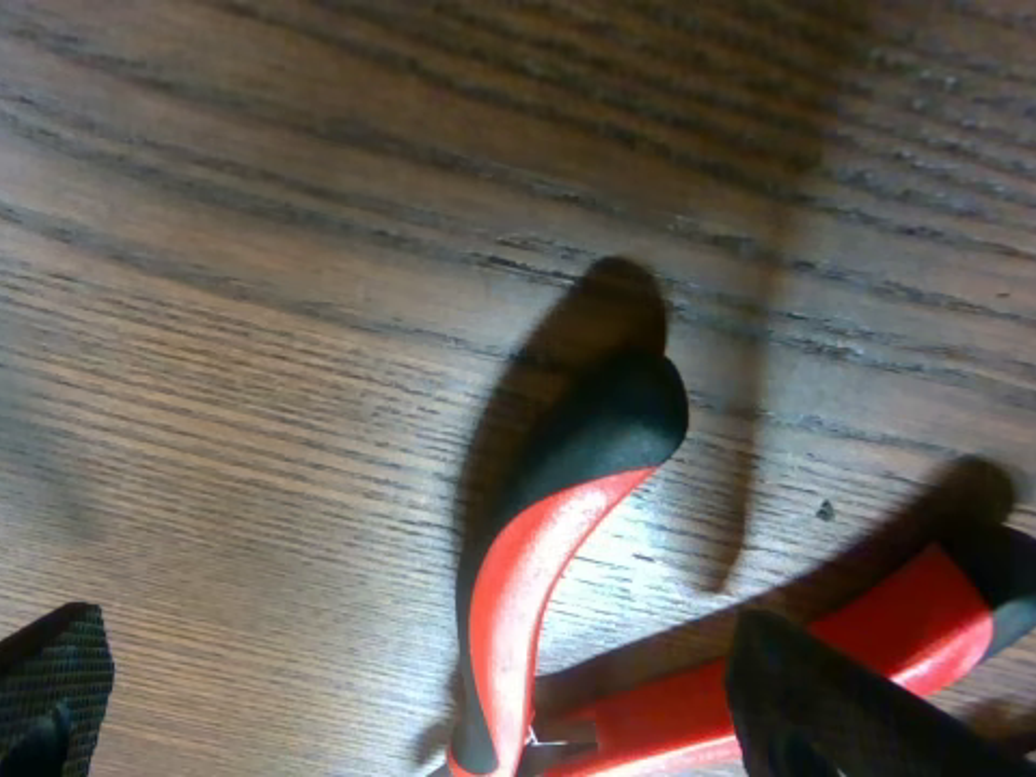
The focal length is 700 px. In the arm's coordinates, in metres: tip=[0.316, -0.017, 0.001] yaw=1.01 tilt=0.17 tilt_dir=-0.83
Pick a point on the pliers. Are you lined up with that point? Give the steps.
Pliers: pixel (972, 594)
Going straight down, the gripper lands at: (419, 577)
Error right in the picture ≈ 0.066 m
Error up in the picture ≈ 0.015 m, ignoring height (the point only appears below the landing spot because of the viewpoint)
Picture right, in the arm's axes = (cos(yaw), sin(yaw)) = (cos(1.01), sin(1.01)) = (0.532, 0.847)
Picture up, in the arm's axes = (-sin(yaw), cos(yaw)) = (-0.847, 0.532)
Move = error right · picture right + error up · picture up = 0.066 · (0.532, 0.847) + 0.015 · (-0.847, 0.532) = (0.022, 0.064) m
Goal = tip + move = (0.316, -0.017) + (0.022, 0.064) = (0.338, 0.047) m
Distance to move = √(0.022² + 0.064²) = 0.068 m
Lined up (within 0.02 m)? 0.068 ≥ 0.02, so no
